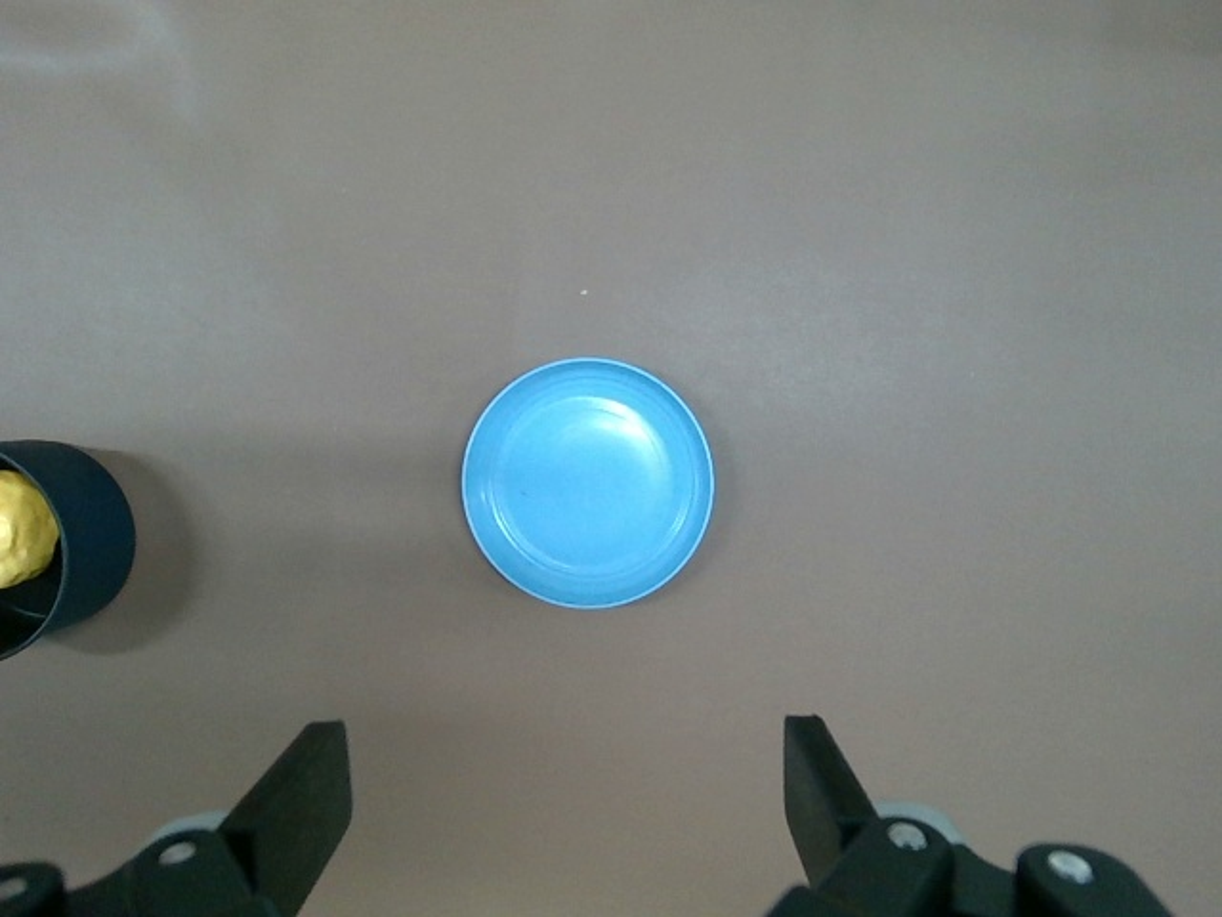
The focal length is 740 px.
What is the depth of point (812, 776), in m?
0.12
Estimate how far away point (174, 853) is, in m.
0.10
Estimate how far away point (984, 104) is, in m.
0.56
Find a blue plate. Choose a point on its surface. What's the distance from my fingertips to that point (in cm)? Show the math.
Where the fingertips would meet: pixel (567, 730), depth ≈ 16.4 cm
Blue plate: pixel (587, 486), depth ≈ 59.3 cm
Ahead = object depth − fingertip depth = 59.3 − 16.4 = 42.9 cm
Right of the fingertips ≈ -1.2 cm
Down from the fingertips ≈ -4.0 cm
Straight-line distance = √(ahead² + right² + down²) = √(42.9² + (-1.2)² + (-4.0)²) = 43.1 cm
